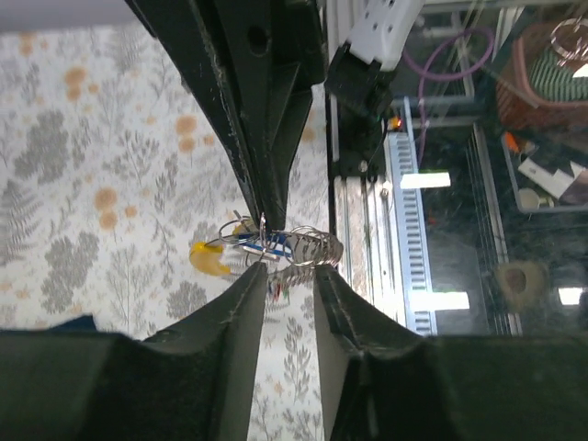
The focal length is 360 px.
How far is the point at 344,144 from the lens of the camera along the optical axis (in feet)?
1.85

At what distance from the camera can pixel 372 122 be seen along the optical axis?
0.54 meters

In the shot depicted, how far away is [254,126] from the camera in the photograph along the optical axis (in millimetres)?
143

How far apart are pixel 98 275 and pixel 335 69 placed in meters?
0.46

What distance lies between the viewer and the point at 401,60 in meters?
0.63

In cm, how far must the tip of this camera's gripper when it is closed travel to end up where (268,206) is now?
3.0

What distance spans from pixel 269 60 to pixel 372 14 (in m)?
0.36

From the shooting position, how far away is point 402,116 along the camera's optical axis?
587mm

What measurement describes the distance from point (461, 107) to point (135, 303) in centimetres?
60.0

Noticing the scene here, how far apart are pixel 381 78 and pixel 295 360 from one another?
0.38m

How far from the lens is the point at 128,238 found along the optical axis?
1.831 ft

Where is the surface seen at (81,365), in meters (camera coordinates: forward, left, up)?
(0.031, 0.019, -0.012)

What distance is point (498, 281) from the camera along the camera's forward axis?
1.606 feet

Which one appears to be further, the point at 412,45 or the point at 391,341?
the point at 412,45

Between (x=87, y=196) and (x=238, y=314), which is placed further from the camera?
(x=87, y=196)

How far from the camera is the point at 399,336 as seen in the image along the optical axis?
7.4 cm

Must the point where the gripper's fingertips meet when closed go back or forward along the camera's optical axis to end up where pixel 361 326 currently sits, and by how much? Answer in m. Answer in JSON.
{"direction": "back", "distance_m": 0.069}

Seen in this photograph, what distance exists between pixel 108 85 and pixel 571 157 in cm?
79.8

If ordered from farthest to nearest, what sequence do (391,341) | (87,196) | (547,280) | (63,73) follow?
(63,73) > (87,196) > (547,280) > (391,341)

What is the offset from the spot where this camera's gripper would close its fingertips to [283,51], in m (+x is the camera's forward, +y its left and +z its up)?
(0.012, 0.002, 0.097)

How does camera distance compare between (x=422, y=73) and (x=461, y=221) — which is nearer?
(x=461, y=221)

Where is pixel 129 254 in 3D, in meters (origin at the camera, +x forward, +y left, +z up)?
(0.549, 0.258, -0.046)

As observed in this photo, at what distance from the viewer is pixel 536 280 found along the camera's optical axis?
48.6cm

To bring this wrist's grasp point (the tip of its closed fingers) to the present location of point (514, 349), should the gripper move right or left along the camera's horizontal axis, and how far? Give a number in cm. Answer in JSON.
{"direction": "right", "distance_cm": 2.4}

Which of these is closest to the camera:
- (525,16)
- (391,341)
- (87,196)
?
(391,341)

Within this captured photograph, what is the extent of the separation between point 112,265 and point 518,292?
0.59 meters

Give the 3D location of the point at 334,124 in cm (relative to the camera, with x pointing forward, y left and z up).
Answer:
(58.7, -6.3, 16.6)
